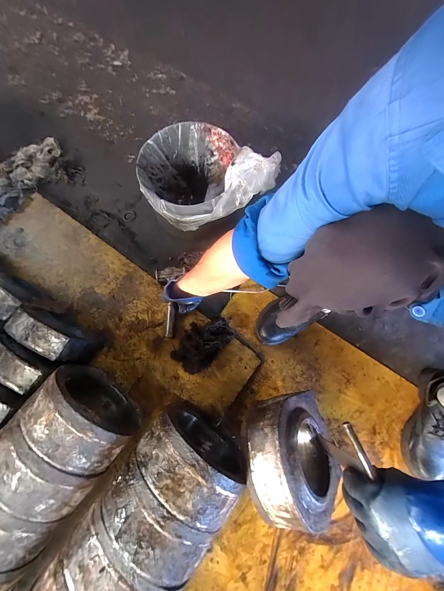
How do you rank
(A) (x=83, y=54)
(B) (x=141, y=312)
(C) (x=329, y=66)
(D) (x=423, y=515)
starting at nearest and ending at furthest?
1. (D) (x=423, y=515)
2. (B) (x=141, y=312)
3. (C) (x=329, y=66)
4. (A) (x=83, y=54)

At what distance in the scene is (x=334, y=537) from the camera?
1.854ft

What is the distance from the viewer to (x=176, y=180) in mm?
792

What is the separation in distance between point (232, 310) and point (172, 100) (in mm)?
942

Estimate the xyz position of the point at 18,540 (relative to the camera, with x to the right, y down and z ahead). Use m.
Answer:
(-0.353, 0.427, 0.420)

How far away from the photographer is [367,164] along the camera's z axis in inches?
8.08

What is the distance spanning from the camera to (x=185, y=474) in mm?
415

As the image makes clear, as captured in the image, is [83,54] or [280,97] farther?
[83,54]

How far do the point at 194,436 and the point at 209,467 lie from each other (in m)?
0.165

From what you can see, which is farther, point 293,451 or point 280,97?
point 280,97

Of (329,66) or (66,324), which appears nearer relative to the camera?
(66,324)

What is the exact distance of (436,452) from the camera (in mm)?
559

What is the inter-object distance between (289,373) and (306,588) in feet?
1.515

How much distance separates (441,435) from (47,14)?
229.8 cm

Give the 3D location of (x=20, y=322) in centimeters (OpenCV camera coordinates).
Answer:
(-45.9, 6.1, 54.9)

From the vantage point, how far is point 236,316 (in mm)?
723

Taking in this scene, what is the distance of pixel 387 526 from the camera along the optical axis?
0.293 metres

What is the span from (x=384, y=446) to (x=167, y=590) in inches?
21.65

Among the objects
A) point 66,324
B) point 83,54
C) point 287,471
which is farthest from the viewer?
point 83,54

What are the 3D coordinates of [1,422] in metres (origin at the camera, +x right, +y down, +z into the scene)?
(-0.463, 0.267, 0.506)

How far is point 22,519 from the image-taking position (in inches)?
16.43

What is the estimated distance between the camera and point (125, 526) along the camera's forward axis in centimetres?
40.4

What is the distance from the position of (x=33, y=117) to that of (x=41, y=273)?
0.627 m
